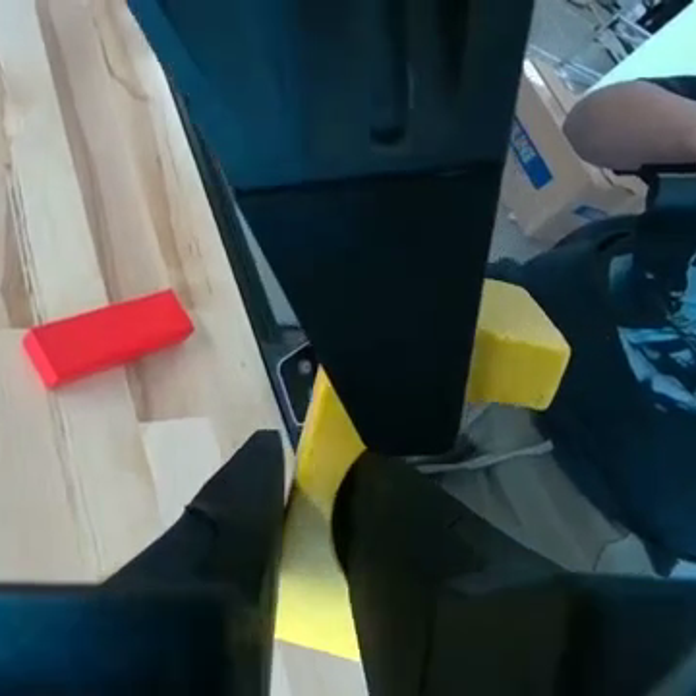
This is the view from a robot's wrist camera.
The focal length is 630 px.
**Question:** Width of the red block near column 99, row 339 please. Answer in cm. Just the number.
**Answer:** 3

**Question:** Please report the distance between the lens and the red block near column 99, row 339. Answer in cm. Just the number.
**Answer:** 32

